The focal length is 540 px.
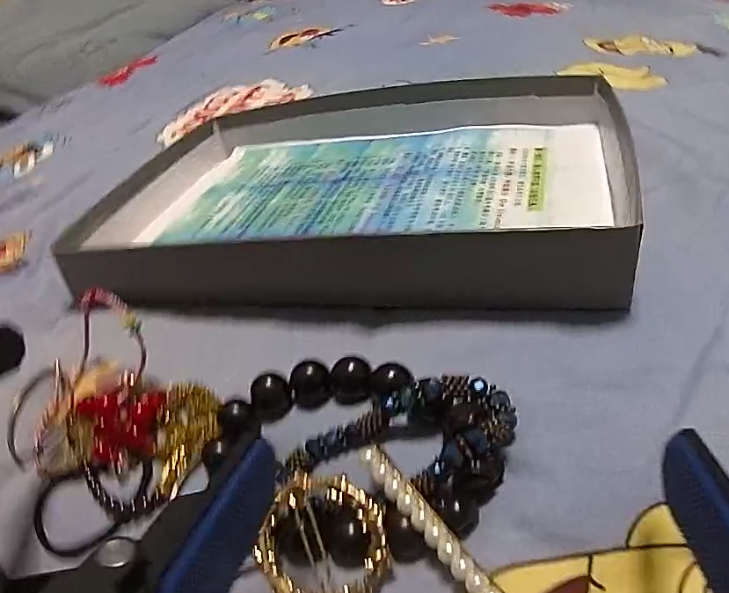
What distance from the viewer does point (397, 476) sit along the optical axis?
14.2cm

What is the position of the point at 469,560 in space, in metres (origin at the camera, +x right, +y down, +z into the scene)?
(0.024, 0.067, 0.124)

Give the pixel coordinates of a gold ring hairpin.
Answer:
[322,547]

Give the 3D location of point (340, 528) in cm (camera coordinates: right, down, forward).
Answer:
(-0.8, 6.3, 14.0)

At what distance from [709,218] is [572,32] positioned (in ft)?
1.473

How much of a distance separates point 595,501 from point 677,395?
0.045 metres

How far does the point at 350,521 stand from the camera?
0.140 meters

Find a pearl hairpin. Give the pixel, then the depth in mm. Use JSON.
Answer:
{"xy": [441, 535], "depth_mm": 129}

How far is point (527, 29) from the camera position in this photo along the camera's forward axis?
59.0 centimetres

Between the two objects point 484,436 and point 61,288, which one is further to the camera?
point 61,288

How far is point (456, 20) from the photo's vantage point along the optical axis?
27.18 inches

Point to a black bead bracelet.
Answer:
(330, 381)

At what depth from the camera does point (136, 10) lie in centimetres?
99.0

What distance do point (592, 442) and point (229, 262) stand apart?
6.17 inches

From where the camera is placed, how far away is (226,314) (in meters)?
0.237

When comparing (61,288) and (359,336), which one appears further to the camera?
(61,288)

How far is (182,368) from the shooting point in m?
0.218

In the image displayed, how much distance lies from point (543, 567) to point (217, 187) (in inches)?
12.55

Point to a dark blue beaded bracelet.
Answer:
(471, 425)

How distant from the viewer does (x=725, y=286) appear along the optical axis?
0.180 m

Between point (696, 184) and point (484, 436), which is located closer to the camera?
point (484, 436)

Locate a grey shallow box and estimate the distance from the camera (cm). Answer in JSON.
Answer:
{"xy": [348, 275], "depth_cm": 20.8}
